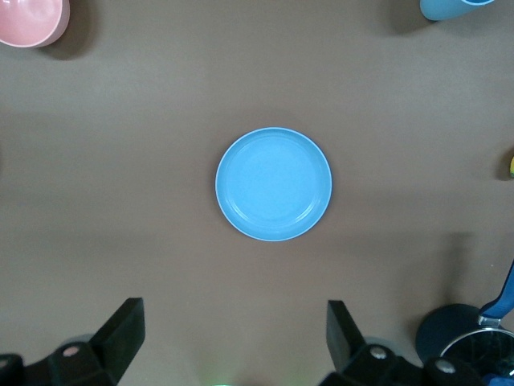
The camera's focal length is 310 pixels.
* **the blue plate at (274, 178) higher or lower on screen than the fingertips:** Higher.
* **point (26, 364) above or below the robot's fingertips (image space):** Below.
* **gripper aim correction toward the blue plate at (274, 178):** Right: 4.1cm, up: 4.2cm.
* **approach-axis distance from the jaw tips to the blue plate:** 38.9cm.
